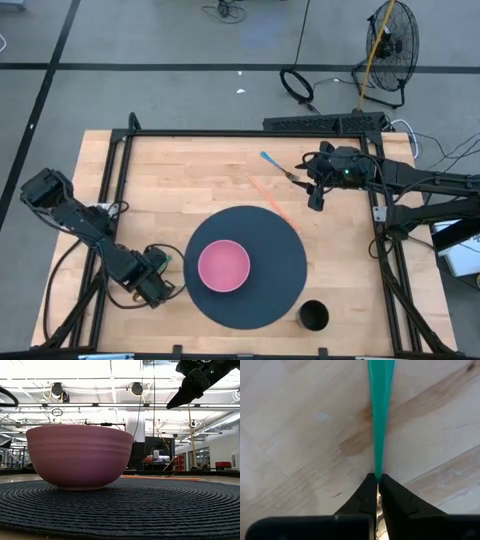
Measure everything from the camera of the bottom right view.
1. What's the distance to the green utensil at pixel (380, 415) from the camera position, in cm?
9.6 cm.
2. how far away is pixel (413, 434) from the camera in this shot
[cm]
10.2 cm.
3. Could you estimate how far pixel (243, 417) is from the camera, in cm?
10.1 cm.
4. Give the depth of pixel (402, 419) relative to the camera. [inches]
3.9 in.
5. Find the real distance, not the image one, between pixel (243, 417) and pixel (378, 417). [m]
0.084 m.
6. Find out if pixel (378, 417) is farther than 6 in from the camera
Nope.
